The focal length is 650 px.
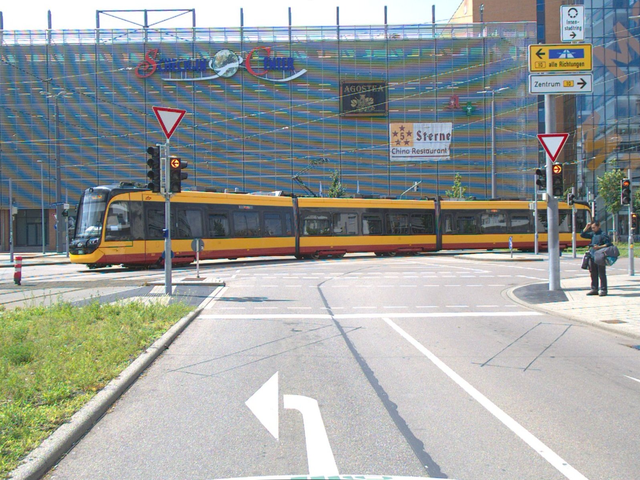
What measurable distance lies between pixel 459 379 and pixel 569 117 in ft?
255

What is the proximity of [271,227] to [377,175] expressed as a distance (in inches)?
1411

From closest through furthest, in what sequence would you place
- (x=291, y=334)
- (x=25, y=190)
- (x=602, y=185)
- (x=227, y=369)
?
(x=227, y=369), (x=291, y=334), (x=602, y=185), (x=25, y=190)

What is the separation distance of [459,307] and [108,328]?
24.5ft

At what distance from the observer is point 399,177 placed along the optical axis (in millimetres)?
71666

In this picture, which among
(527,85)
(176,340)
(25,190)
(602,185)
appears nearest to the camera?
(176,340)

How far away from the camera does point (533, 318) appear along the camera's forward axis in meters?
12.1

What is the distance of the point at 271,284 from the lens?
19255mm

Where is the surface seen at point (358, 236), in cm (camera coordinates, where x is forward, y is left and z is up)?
(3801, -224, 20)

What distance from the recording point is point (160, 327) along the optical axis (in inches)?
384

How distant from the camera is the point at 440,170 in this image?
235 ft

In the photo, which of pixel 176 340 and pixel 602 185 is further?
pixel 602 185

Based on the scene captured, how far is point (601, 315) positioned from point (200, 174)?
6262cm

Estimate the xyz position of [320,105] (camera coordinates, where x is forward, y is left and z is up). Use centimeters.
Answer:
(7144, -2, 1416)

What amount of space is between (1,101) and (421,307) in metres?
69.7

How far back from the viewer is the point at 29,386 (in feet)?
18.1

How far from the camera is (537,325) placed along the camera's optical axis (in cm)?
1134

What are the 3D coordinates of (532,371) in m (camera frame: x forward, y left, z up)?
(7.49, -2.44, -1.44)

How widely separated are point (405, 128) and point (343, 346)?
212 feet

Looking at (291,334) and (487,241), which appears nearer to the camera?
(291,334)

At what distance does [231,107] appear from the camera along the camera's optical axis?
240 feet

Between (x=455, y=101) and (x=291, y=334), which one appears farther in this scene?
(x=455, y=101)

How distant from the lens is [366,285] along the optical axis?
19.1 m
